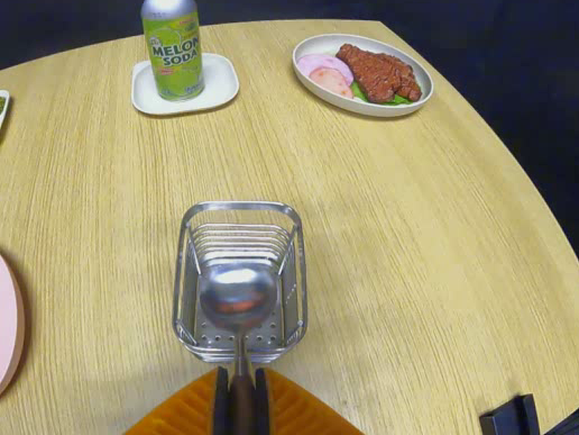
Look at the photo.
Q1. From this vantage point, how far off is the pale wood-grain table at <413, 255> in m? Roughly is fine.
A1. 0.33m, roughly.

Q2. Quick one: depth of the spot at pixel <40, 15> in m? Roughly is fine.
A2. 0.47m from the camera.

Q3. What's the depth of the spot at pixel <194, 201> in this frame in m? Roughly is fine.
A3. Its depth is about 0.35m.

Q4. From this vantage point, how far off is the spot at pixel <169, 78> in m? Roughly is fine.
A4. Estimated at 0.39m.

